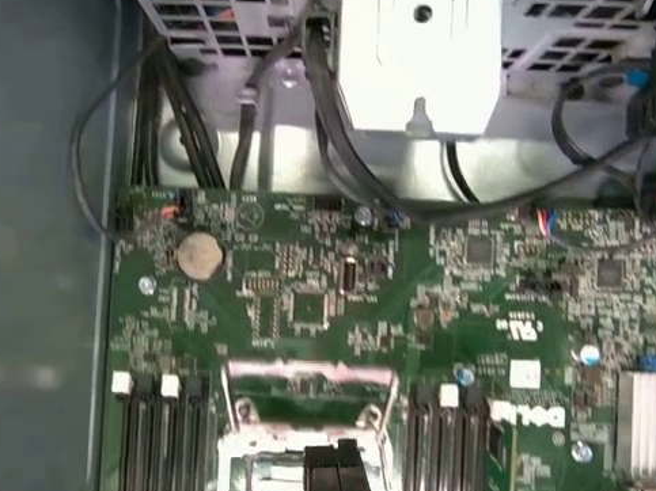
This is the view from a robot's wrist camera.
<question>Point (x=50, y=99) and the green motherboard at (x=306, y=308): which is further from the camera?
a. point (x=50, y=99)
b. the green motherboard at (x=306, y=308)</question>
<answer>b</answer>
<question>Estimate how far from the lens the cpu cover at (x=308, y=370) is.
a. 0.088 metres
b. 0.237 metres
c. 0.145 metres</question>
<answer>b</answer>
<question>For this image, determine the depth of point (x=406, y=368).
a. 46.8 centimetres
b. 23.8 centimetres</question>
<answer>b</answer>
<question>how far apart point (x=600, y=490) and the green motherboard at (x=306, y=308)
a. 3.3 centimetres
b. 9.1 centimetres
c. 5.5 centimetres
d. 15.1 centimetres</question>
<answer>d</answer>
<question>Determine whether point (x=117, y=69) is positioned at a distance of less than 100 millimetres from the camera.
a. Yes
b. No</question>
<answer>b</answer>
